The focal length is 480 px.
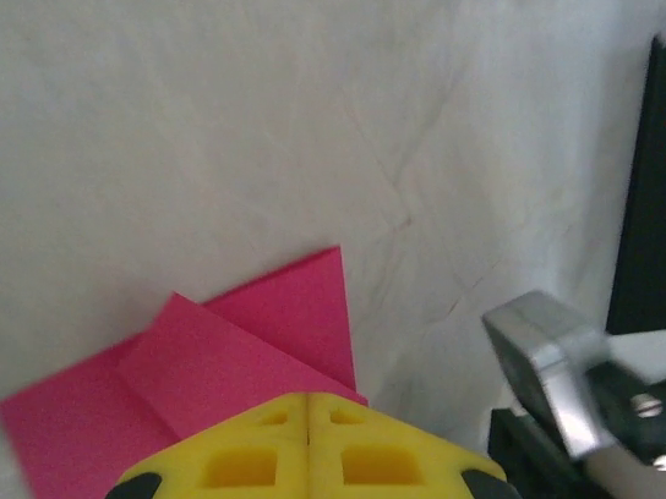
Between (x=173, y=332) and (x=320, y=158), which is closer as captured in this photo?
(x=173, y=332)

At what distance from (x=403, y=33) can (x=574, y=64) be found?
6.59 inches

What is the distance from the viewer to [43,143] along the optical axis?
3.43 inches

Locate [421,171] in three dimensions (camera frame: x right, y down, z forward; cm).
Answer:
(3.3, -2.9, 18.0)

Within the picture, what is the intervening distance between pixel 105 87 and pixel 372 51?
87 mm

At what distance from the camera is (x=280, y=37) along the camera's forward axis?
124mm

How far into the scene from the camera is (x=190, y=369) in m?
0.114

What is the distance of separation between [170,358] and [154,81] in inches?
2.48

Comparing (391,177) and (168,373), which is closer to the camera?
(168,373)

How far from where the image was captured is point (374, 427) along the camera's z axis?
0.253ft

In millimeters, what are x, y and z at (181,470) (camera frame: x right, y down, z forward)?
(-20, 30, 64)

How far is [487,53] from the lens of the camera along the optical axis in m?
0.204

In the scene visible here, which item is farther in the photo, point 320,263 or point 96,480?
point 320,263

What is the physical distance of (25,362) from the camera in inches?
3.56

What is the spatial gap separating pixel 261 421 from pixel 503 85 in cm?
19.4

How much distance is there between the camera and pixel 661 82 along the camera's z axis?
0.384 meters

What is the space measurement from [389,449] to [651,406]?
99 millimetres

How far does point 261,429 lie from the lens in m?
0.076

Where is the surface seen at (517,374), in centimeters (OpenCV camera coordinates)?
(6.4, 4.3, 17.1)

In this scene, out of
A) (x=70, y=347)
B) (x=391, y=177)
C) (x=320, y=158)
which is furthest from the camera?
(x=391, y=177)

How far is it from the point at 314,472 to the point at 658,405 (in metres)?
0.114

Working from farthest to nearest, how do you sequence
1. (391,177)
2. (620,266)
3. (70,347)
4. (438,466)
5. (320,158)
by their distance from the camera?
(620,266), (391,177), (320,158), (70,347), (438,466)

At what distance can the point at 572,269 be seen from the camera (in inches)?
12.74
